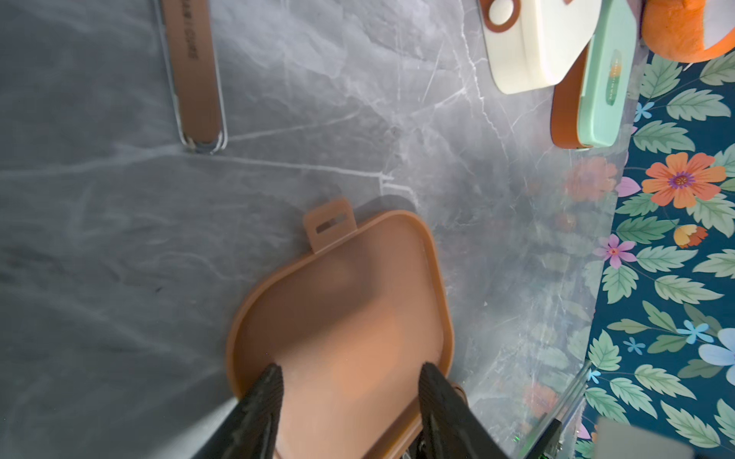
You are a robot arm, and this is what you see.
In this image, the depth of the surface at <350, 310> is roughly 0.115 m.
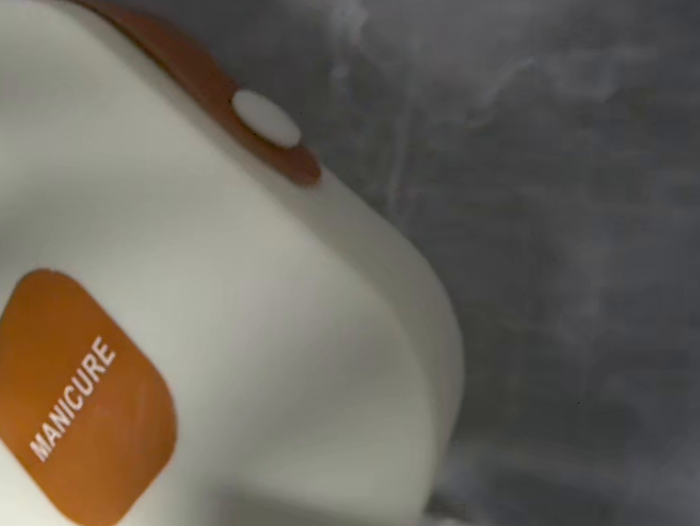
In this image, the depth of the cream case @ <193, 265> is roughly 0.101 m.
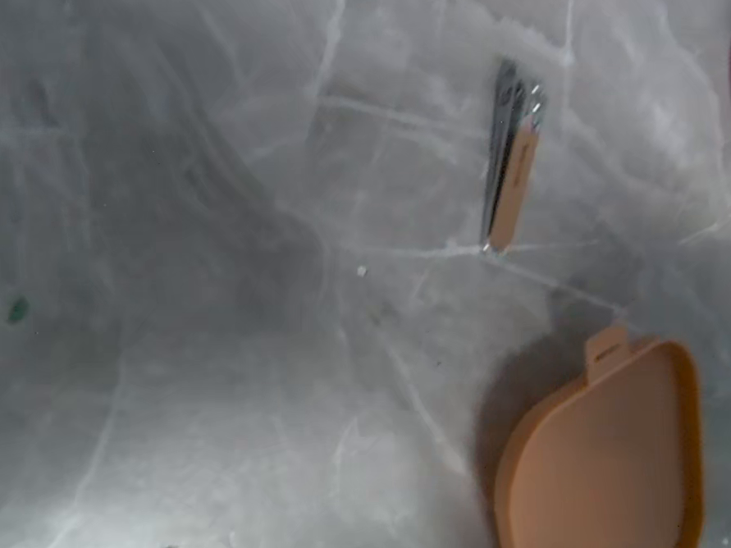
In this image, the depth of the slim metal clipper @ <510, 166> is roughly 0.192 m.
